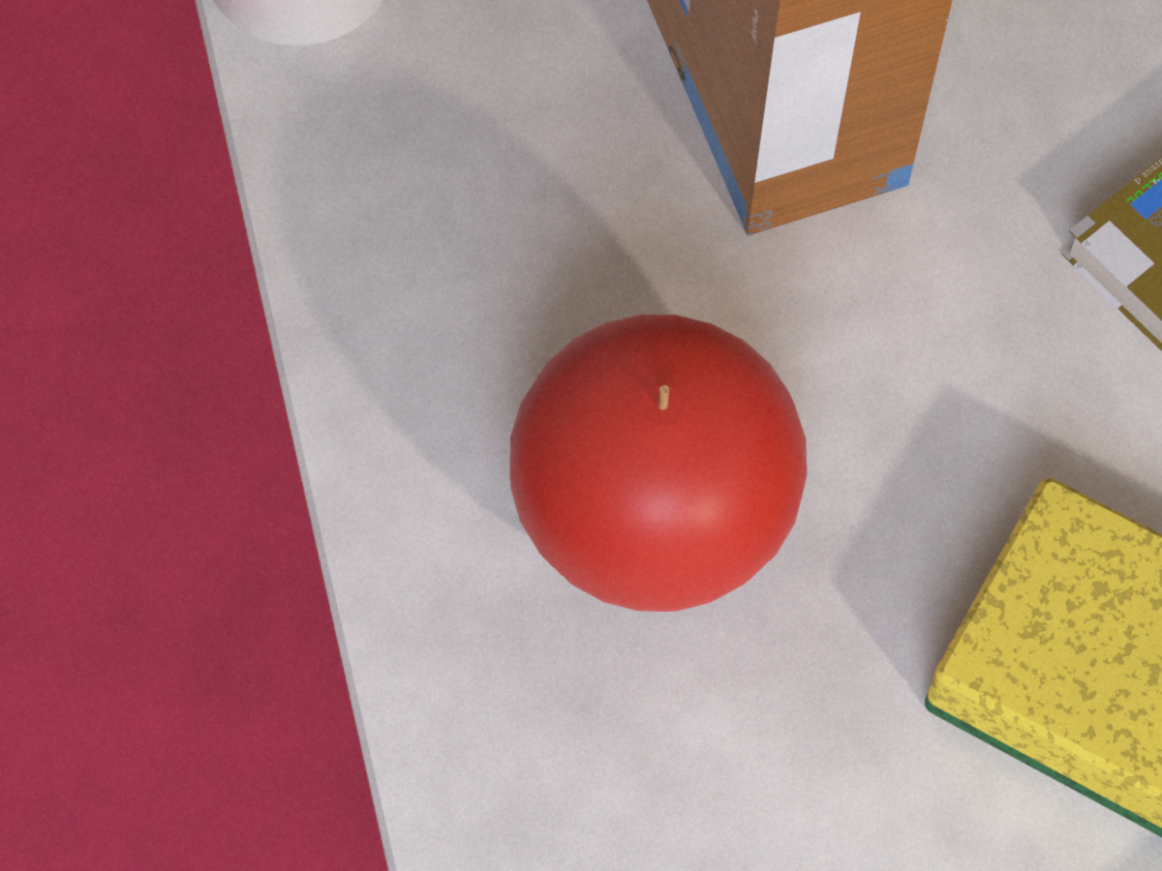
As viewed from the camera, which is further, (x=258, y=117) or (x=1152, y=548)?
(x=258, y=117)

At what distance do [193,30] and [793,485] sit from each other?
2.949 ft

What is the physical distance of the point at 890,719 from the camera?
2.691 ft

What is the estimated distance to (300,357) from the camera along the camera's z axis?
86.4cm

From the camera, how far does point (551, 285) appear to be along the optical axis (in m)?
0.875

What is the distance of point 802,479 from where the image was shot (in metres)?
0.799

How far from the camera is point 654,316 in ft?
2.629

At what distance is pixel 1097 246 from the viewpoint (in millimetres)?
865

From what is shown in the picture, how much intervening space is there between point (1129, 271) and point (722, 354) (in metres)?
0.147

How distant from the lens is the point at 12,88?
159.6cm

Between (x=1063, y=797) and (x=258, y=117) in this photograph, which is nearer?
(x=1063, y=797)

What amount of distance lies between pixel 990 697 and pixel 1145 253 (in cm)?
15.6

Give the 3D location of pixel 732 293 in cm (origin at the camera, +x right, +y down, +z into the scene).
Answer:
(4.6, -4.3, 87.5)

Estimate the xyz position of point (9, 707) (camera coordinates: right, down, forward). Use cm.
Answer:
(-28.7, 13.7, 145.0)

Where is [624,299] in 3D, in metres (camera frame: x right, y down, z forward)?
(0.013, -0.041, 0.874)

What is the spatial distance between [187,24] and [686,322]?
0.875 m

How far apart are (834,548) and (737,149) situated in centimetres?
12.2

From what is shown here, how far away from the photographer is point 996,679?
79.5cm

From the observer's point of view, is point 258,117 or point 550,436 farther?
point 258,117

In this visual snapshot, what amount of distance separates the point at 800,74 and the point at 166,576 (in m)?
0.751

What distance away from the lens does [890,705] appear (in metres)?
0.822
